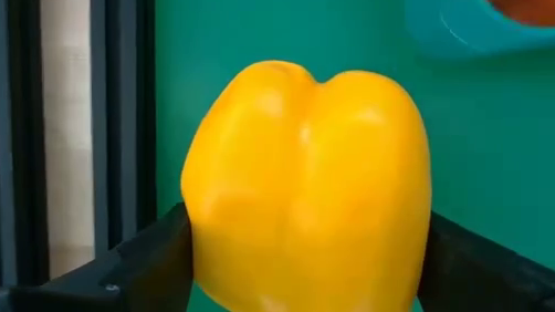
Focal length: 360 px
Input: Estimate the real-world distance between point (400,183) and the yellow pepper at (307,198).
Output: approximately 1.9 centimeters
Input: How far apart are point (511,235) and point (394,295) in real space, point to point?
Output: approximately 10.3 centimeters
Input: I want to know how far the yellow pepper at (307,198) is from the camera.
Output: approximately 7.7 centimeters
